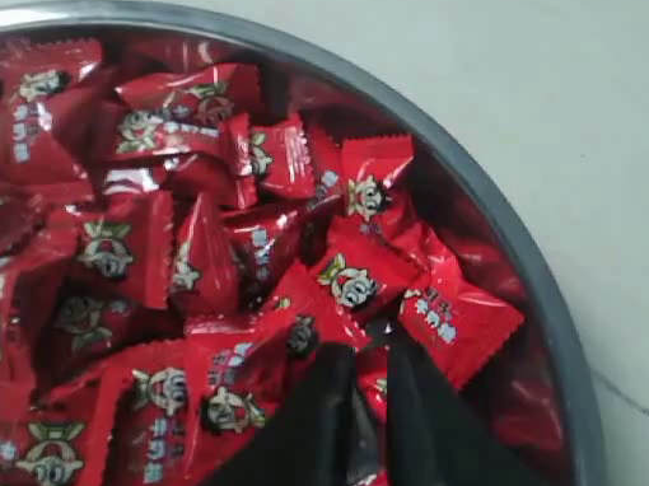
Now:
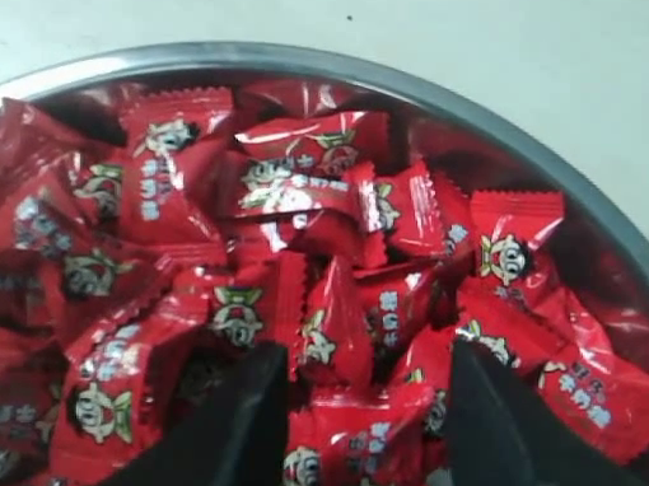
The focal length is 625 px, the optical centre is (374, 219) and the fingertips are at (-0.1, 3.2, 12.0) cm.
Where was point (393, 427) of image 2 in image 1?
[254, 345]
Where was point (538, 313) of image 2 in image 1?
[395, 245]
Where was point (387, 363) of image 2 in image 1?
[259, 294]
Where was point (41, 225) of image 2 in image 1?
out of view
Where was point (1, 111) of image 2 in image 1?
out of view
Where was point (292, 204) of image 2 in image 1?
[163, 148]
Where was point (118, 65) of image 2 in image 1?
out of view
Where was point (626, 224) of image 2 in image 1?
[470, 162]
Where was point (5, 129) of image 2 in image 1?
out of view
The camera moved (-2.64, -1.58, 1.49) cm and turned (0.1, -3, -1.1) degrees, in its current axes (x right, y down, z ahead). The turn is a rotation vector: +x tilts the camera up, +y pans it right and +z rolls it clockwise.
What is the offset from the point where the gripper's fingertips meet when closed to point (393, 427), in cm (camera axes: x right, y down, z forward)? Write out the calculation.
Same point in image 1: (254, 345)
Lens distortion: small
With the camera's turn undone = (254, 345) rotated by (-0.1, 3, 1.1) degrees = (285, 343)
Shift in x = 285 - 393 = -108 px
Pixels from centre = 285 - 374 = -89 px
Depth = (focal length * move right - pixels from centre * move ahead) / shift = (625 * (-2.64) - (-89) * 1.49) / (-108) = (-1650 - (-132.61)) / (-108) = -1517.39 / (-108) = 14.0 cm
Right of the camera = (x - centre x) * depth / focal length = (393 - 374) * 14.0 / 625 = 0.4 cm
Down from the camera = (y - centre y) * depth / focal length = (427 - 219) * 14.0 / 625 = 4.7 cm
From the fingertips = (right, down, depth) - fingertips = (0.4, 4.7, 14.0) - (-0.1, 3.2, 12.0) = (0.5, 1.5, 2.0) cm
Between the fingers? no
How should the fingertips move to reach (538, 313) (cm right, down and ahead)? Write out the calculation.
Same point in image 1: (395, 245)
Lens distortion: small
With the camera's turn undone = (395, 245) rotated by (-0.1, 3, 1.1) degrees = (427, 247)
Shift in x = 427 - 538 = -111 px
Pixels from centre = 427 - 374 = 53 px
Depth = (focal length * move right - pixels from centre * move ahead) / shift = (625 * (-2.64) - 53 * 1.49) / (-111) = (-1650 - 78.97) / (-111) = -1728.97 / (-111) = 15.6 cm
Right of the camera = (x - centre x) * depth / focal length = (538 - 374) * 15.6 / 625 = 4.1 cm
Down from the camera = (y - centre y) * depth / focal length = (313 - 219) * 15.6 / 625 = 2.3 cm
From the fingertips = (right, down, depth) - fingertips = (4.1, 2.3, 15.6) - (-0.1, 3.2, 12.0) = (4.2, -0.9, 3.6) cm
Between the fingers? no
